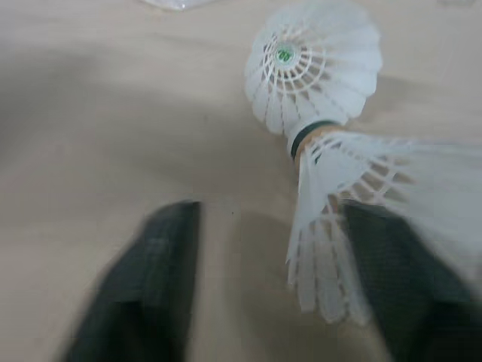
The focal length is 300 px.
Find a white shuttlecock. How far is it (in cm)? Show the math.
Location: (313, 64)
Edges: (245, 77), (380, 51)
Span in the image = √((380 − 245)² + (77 − 51)²) = 137 px
True span ≈ 7.5 cm
Depth = focal length × true span ÷ span in the image = 300 × 7.5 ÷ 137 = 16.4 cm
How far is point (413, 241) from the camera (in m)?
0.069
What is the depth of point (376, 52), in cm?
15.8
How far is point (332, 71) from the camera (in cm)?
16.2
